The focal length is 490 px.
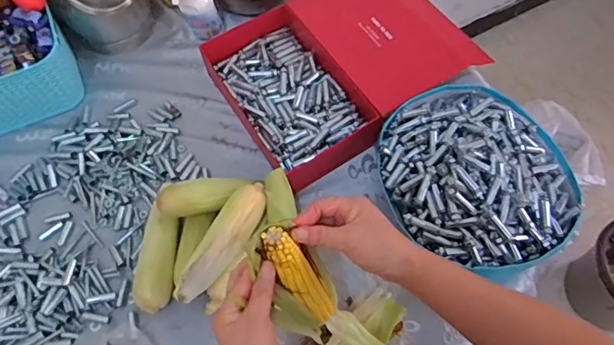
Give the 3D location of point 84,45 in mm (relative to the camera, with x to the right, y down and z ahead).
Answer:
(-419, -241, 952)

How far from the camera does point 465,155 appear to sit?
67.6 centimetres

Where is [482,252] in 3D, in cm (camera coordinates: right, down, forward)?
(24.2, 11.0, 67.4)

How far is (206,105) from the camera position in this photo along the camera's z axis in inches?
35.32

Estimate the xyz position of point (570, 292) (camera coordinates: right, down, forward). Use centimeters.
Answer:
(80.9, 36.8, 149.0)

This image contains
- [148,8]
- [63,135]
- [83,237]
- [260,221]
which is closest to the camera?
[260,221]

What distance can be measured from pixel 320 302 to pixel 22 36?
0.63 metres

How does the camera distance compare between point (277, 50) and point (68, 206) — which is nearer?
point (68, 206)

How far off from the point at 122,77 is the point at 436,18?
0.59 m

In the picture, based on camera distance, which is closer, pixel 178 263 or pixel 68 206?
pixel 178 263

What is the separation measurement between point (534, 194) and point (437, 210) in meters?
0.14

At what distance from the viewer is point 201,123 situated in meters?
0.88

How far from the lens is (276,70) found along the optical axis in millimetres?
877

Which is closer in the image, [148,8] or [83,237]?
[83,237]

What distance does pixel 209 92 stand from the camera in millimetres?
910

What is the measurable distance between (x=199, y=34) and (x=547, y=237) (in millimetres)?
710

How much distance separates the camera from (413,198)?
2.279ft

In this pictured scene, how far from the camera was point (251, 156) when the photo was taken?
2.786 ft

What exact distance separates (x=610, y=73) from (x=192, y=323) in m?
1.90

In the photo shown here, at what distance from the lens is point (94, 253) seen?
0.78 metres

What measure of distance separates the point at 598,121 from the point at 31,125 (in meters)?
1.88

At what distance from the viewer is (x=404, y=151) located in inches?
28.60

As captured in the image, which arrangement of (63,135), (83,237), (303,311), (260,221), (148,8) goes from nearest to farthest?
(303,311) < (260,221) < (83,237) < (63,135) < (148,8)
